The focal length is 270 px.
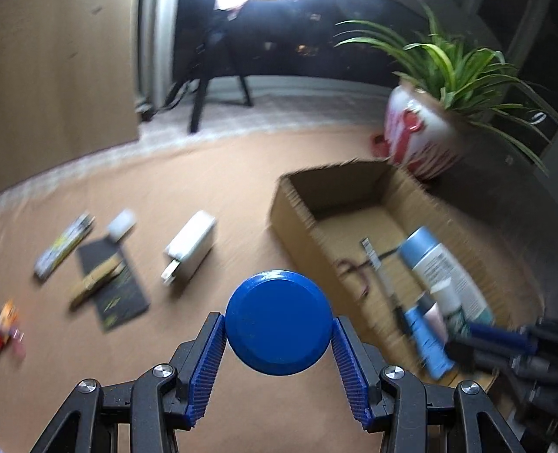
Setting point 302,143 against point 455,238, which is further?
point 302,143

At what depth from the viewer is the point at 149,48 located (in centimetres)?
32.9

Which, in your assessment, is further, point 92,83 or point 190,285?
point 92,83

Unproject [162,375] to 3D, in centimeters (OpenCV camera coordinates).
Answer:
(-3.7, 4.7, 7.0)

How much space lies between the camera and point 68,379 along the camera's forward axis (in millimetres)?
141

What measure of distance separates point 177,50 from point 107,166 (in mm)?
253

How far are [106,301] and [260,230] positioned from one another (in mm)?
168

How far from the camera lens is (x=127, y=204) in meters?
0.26

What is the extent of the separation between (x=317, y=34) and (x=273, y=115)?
0.27m

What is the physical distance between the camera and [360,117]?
547mm

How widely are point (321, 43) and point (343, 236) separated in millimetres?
515

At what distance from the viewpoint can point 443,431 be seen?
0.06 metres

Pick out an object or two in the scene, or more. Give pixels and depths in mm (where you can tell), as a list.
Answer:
- white charger [189,252]: 207 mm
- small toy [5,326]
- patterned strip [63,246]: 205 mm
- clothespin [95,280]: 191 mm
- white eraser [120,223]: 235 mm
- cardboard box [294,217]: 226 mm

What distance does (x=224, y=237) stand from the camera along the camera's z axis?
264mm

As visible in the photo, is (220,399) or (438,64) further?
(438,64)

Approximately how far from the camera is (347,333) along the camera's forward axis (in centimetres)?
10.0

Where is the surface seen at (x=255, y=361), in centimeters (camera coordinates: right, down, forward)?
(-1.0, 5.8, 10.4)

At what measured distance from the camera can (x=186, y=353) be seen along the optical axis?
85 mm
